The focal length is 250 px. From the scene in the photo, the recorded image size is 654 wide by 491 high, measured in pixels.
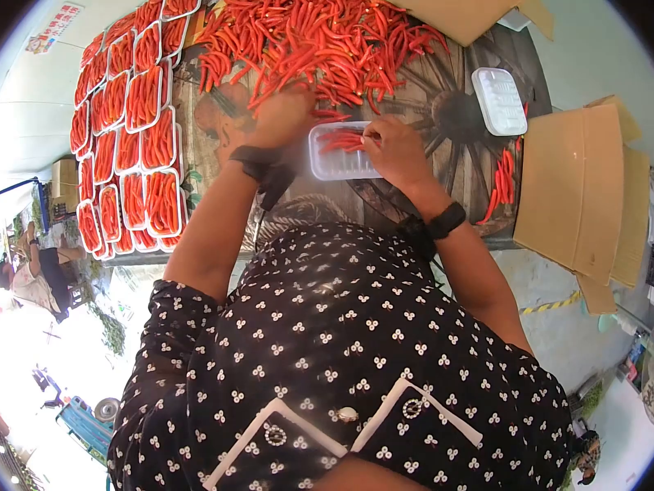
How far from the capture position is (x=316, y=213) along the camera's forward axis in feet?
1.440

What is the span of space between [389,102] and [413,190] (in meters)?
0.189

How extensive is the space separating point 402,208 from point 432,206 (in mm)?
136

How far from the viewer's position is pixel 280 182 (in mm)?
337

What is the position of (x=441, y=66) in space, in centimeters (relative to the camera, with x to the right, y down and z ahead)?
(21.2, -33.8, 34.5)

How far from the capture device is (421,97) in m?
0.367

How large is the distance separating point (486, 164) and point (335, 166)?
291 millimetres

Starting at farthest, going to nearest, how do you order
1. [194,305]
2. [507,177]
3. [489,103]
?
[507,177]
[489,103]
[194,305]

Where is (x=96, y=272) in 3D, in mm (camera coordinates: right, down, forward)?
(-1749, 174, 1295)

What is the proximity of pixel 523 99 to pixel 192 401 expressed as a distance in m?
0.667

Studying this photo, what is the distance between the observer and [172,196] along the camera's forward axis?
0.404 meters

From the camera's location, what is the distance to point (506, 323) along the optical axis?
0.716 feet

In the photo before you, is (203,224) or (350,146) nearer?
(203,224)

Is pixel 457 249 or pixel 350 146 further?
pixel 350 146

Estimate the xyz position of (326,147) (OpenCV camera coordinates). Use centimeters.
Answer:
(-0.1, -16.4, 39.7)

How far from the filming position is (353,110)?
15.19 inches

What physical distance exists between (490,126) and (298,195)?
0.383 m

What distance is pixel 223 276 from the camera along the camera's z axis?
26.5cm

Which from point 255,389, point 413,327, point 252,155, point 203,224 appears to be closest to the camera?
point 255,389

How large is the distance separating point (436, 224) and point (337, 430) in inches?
10.90

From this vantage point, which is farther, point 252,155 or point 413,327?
point 252,155

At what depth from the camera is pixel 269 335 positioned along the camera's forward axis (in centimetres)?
15.5

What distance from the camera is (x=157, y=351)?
0.157 meters
